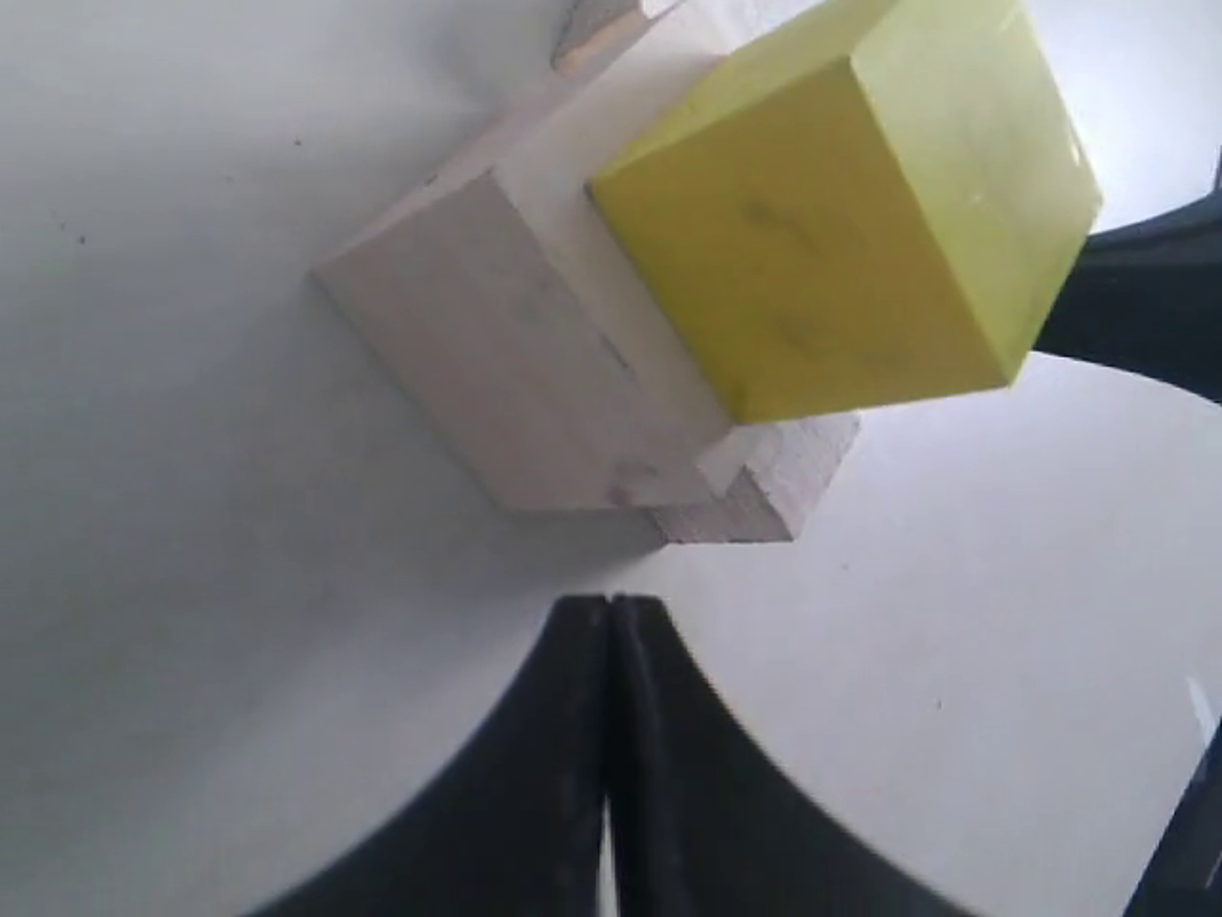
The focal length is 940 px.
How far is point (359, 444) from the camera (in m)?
0.23
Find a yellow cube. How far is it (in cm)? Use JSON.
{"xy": [854, 220], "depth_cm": 14.1}
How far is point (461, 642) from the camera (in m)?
0.24
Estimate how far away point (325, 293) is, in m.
0.23
